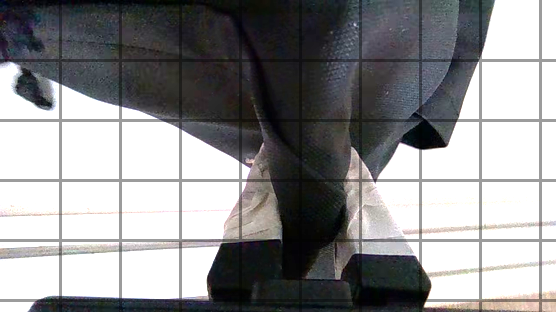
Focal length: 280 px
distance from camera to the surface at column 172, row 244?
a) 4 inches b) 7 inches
b

